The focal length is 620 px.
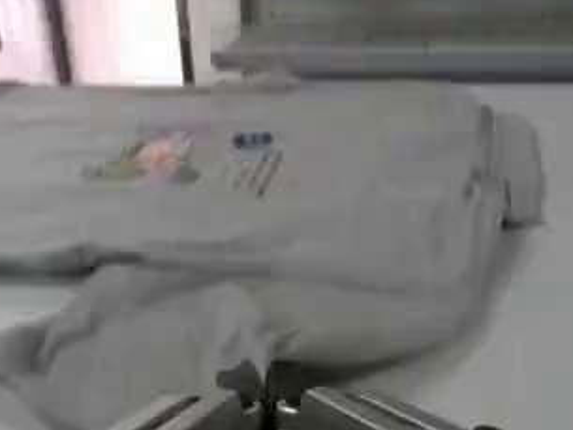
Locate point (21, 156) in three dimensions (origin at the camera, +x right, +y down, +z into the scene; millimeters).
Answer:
(-224, -49, 516)

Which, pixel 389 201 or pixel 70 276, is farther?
pixel 389 201

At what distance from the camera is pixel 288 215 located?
14.88 inches

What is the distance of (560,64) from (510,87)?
1.849ft

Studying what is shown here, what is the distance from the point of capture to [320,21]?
1481 mm

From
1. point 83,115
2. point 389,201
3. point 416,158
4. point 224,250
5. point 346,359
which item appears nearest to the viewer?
point 346,359

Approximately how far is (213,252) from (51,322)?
9.3 cm

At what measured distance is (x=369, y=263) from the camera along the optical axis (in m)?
0.317

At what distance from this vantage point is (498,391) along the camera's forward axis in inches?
9.36

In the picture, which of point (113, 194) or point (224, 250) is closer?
point (224, 250)

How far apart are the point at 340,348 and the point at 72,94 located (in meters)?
0.557

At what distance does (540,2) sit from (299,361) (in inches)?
56.87

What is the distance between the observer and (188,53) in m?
1.171

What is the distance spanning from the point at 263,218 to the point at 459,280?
12.3 centimetres

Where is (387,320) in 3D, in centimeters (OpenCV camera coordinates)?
(4.4, 4.6, 27.2)

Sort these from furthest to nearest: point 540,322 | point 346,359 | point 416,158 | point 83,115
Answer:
point 83,115, point 416,158, point 540,322, point 346,359

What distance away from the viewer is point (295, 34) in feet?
4.475

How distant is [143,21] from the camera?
1893mm

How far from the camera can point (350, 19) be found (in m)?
1.486

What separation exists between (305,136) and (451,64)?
2.425 feet

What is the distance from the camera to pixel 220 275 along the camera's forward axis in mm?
310

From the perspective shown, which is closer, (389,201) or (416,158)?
(389,201)

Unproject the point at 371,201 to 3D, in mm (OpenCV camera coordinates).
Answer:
(52, -8, 391)
